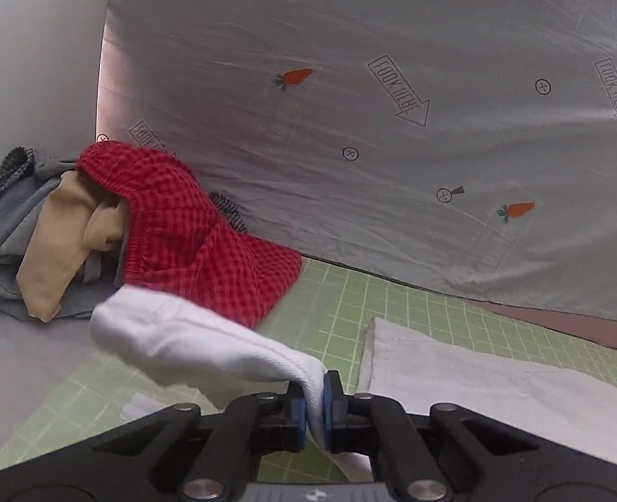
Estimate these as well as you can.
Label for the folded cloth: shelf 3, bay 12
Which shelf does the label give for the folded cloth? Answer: Shelf 3
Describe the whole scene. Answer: A black gripper holds a piece of white cloth above a green mat marked with a grid, where more white fabric lies on the right. A heap of red, tan and grey fabrics sits on the left. Behind them hangs a grey sheet printed with carrots, arrows and small circled crosses.
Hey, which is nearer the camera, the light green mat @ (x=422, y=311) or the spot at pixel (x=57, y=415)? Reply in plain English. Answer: The spot at pixel (x=57, y=415).
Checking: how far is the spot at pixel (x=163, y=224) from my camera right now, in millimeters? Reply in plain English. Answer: Maybe 407 millimetres.
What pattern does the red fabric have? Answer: It has a dark checked pattern.
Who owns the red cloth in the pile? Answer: The photo can't show that.
